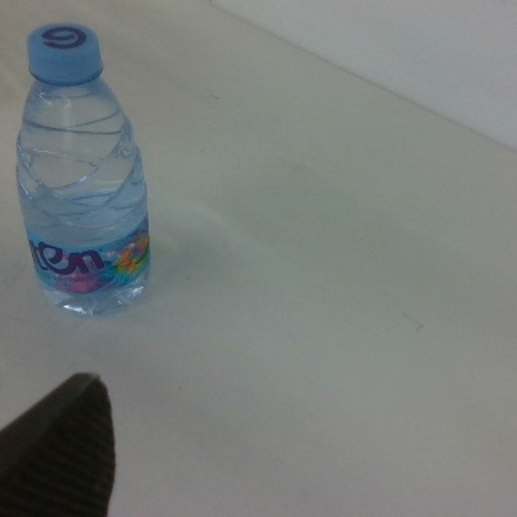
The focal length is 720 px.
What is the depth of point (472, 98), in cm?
58.8
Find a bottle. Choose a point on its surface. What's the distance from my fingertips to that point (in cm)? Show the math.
Where the fingertips would meet: pixel (333, 420), depth ~ 11.9 cm
Bottle: pixel (87, 181), depth ~ 35.7 cm
Ahead = object depth - fingertip depth = 35.7 - 11.9 = 23.8 cm
Right of the fingertips ~ -10.8 cm
Down from the fingertips ~ -5.4 cm
Distance = sqrt(ahead**2 + right**2 + down**2) = sqrt(23.8**2 + (-10.8)**2 + (-5.4)**2) = 26.7 cm
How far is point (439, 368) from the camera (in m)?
0.42
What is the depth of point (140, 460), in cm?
36.3
